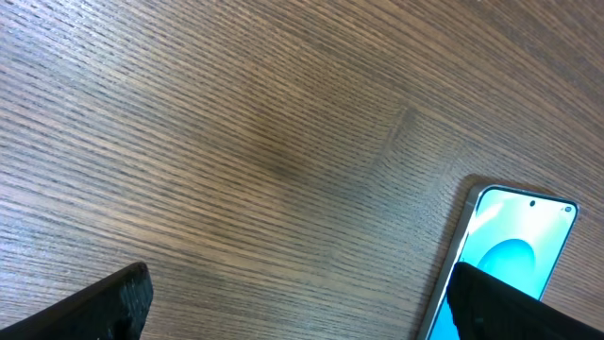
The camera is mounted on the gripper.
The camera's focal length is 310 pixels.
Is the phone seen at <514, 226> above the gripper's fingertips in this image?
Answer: yes
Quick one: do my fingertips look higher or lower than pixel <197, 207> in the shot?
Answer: lower
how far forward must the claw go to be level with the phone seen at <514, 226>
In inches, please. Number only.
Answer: 2.4
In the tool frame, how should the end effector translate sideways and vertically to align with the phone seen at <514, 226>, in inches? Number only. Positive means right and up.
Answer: (+4.4, -0.9)
